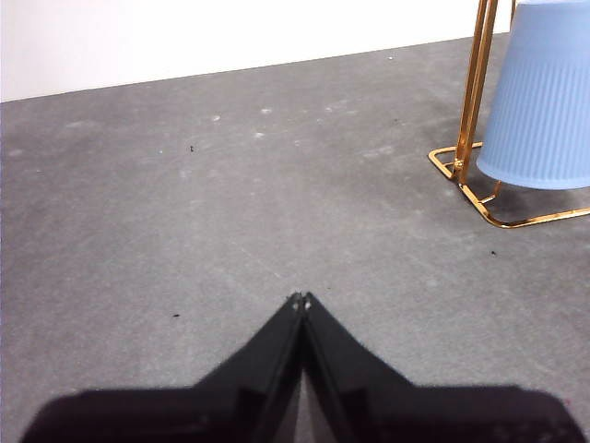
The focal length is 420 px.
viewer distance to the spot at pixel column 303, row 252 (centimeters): 31.2
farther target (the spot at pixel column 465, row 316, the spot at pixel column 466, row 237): spot at pixel column 466, row 237
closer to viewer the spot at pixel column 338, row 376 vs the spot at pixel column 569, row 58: spot at pixel column 338, row 376
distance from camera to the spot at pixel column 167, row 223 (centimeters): 35.5
